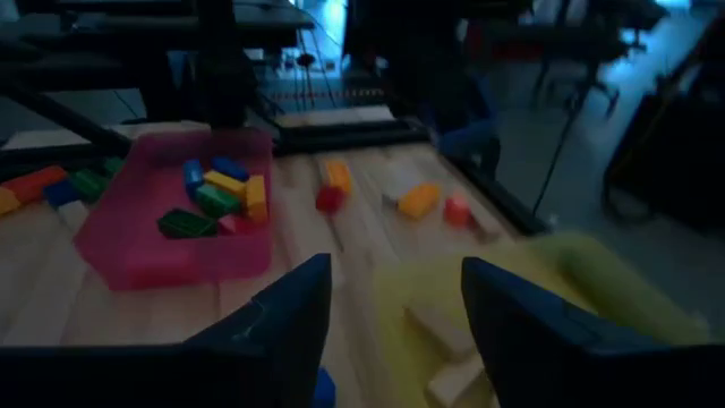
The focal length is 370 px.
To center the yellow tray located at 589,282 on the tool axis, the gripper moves 24 centimeters right and 17 centimeters down.
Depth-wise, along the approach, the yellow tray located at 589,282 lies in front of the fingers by 25 centimeters.
